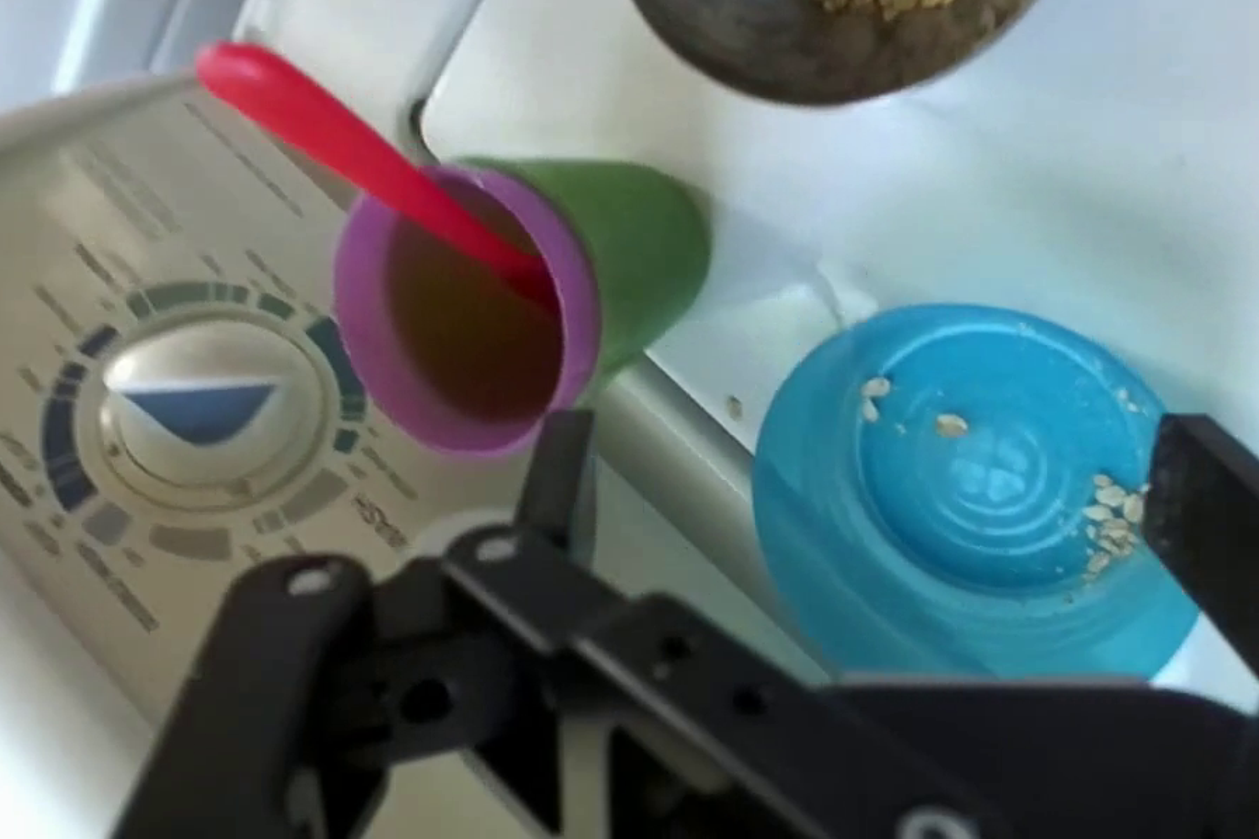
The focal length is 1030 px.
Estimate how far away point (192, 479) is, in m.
0.303
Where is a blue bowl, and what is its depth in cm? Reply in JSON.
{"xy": [924, 539], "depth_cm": 32.8}
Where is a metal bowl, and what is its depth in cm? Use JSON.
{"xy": [799, 55], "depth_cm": 27.2}
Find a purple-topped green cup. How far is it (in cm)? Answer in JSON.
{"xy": [475, 359], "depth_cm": 31.1}
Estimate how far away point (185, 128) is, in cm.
37.1
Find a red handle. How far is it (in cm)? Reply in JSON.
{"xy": [250, 76], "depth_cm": 21.4}
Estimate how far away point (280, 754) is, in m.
0.084
